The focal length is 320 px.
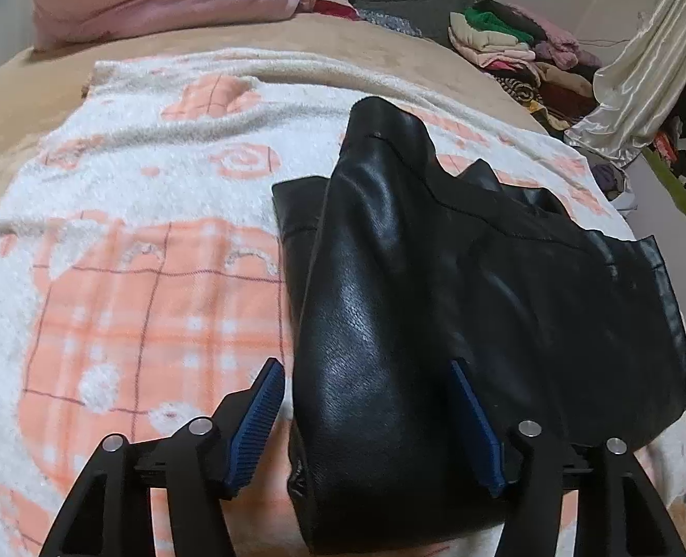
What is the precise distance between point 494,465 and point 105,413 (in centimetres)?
15.3

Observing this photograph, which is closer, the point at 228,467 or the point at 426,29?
the point at 228,467

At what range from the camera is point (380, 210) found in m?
0.135

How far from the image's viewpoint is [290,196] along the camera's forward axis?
0.185m

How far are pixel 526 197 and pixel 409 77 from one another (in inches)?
17.18

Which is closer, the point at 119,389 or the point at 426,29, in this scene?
the point at 119,389

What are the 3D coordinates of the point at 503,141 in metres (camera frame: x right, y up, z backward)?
(0.281, 0.248, -0.477)

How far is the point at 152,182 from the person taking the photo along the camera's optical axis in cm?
19.6

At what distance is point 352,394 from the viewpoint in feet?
0.318

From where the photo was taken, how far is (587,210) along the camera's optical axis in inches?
16.87

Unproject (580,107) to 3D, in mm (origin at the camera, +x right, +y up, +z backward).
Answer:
(1320, 995, -1234)

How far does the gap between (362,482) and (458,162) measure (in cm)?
36.9

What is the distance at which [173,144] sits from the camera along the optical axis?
22.7 centimetres

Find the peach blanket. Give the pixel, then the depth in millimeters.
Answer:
(105, 289), 141 millimeters

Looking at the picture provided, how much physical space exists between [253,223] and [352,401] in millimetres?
141

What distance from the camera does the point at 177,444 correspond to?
0.064 m

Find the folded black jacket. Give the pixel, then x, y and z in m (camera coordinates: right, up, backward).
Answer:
(416, 320), at (0.028, -0.016, -0.120)

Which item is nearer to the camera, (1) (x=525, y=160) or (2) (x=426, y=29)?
(1) (x=525, y=160)

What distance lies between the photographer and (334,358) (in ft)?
0.336
